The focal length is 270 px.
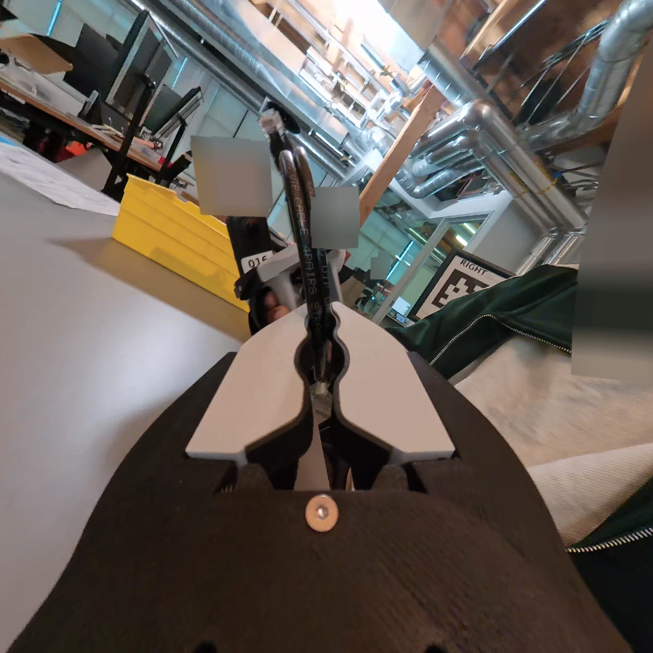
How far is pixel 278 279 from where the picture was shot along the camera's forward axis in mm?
218

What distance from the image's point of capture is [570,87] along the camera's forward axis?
231.0 centimetres

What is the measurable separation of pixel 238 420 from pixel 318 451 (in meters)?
0.228

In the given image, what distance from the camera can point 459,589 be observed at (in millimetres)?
41

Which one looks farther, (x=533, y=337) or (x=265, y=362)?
(x=533, y=337)

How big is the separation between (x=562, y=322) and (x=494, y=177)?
118.36 inches

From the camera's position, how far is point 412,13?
201.9cm

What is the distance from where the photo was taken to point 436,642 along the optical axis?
0.122 ft

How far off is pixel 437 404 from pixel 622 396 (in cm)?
29.7

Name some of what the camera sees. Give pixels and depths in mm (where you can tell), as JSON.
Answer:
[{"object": "clear plug", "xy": [270, 121]}, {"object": "coiled black network cable", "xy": [304, 247]}, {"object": "grey table", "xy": [88, 335], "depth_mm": 227}, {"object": "yellow bin", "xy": [169, 225], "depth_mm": 441}]

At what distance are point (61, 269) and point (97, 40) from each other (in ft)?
22.886

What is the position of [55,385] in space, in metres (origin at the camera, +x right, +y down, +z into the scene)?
(-0.171, 0.037, 0.174)

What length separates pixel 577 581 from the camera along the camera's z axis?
0.147 ft

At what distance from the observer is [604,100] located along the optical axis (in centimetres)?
174.0

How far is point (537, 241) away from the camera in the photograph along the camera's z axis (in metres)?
3.011

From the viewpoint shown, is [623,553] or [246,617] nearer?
[246,617]

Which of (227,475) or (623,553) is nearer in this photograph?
(227,475)

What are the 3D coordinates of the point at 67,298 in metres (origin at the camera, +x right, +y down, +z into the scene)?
(-0.238, -0.026, 0.252)
